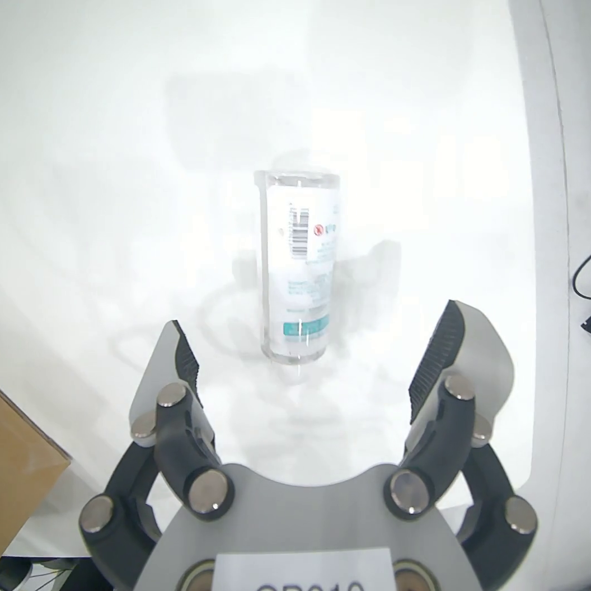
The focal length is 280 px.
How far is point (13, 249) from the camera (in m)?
0.162
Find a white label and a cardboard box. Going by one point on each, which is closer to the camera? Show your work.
White label: pixel (346, 569), depth ≈ 5.4 cm
Cardboard box: pixel (18, 462), depth ≈ 22.7 cm
Compare the depths: 5.4 < 22.7
Closer: white label
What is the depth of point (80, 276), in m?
0.170
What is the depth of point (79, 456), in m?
0.259
